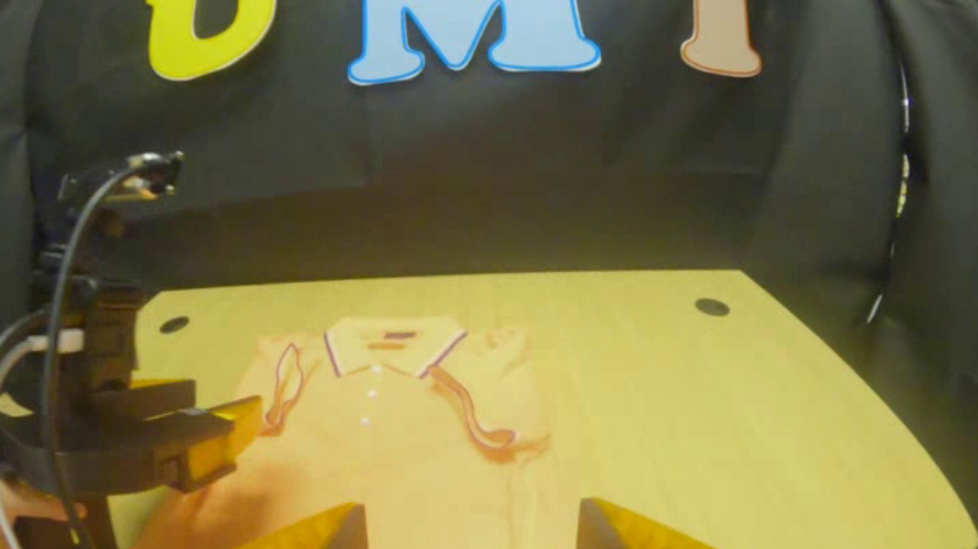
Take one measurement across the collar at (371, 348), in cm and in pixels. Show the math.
Physical size ~ 14.9 cm
Opposite edges: (327, 349), (451, 347)
Size in pixels = sqrt((451 - 327)**2 + (349 - 347)**2) = 124 px
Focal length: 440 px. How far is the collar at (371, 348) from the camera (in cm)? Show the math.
Distance = focal length * physical size / size in pixels = 440 * 14.9 / 124 = 52.9 cm
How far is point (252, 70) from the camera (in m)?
0.485
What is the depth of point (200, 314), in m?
0.600
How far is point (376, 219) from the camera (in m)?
0.631
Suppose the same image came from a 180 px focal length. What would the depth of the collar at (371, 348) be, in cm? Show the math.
Distance = focal length * physical size / size in pixels = 180 * 14.9 / 124 = 21.6 cm
